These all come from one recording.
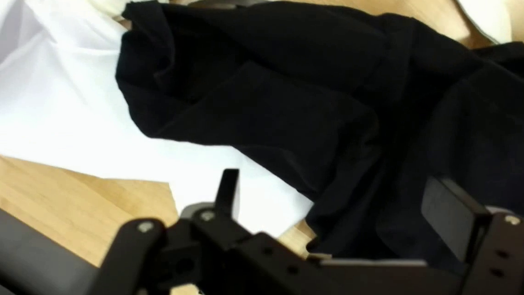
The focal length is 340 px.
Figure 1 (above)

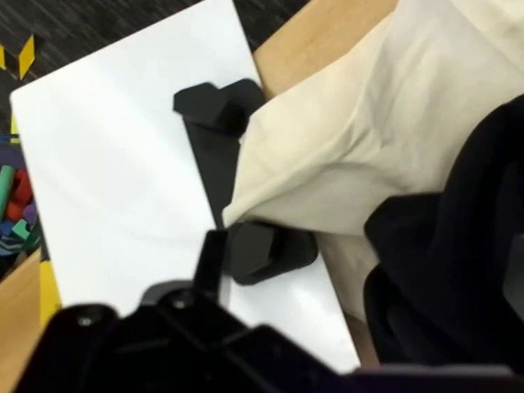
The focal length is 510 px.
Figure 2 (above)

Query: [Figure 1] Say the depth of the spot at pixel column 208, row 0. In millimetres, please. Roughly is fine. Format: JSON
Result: {"estimate_mm": 241}
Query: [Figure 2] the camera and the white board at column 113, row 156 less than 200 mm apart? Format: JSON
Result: {"estimate": false}
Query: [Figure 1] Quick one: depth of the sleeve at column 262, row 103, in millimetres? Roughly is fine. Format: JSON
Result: {"estimate_mm": 209}
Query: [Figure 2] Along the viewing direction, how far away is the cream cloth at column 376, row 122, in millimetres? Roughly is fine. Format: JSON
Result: {"estimate_mm": 254}
